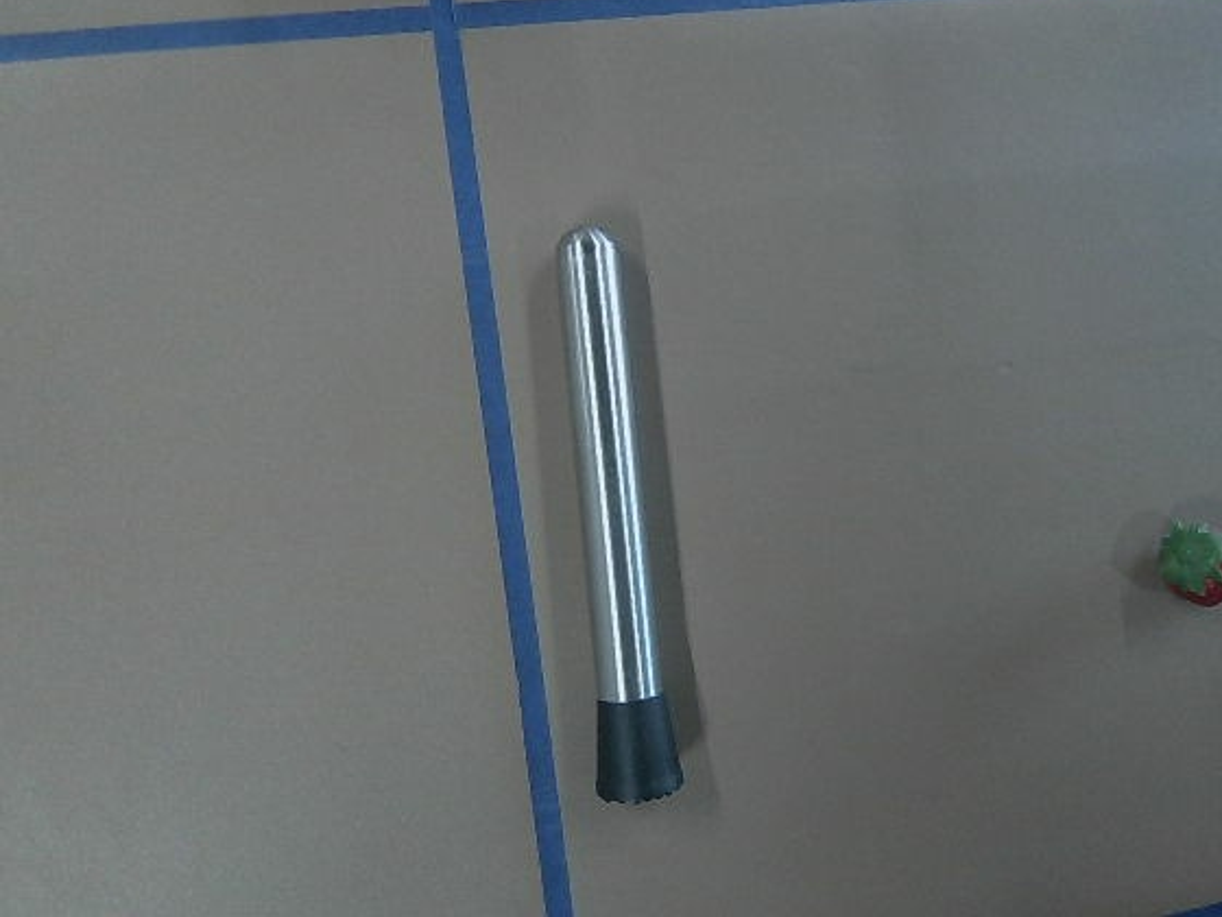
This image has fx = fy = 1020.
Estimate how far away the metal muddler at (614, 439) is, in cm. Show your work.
Physical size ≈ 20.7 cm
Opposite edges: (599, 231), (640, 799)
Apparent size = √((640 - 599)² + (799 - 231)²) = 569 px
Depth = focal length × physical size / apparent size = 1020 × 20.7 / 569 = 37.1 cm
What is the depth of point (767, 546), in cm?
39.7
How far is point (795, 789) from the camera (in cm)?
39.6
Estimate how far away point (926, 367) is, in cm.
41.0
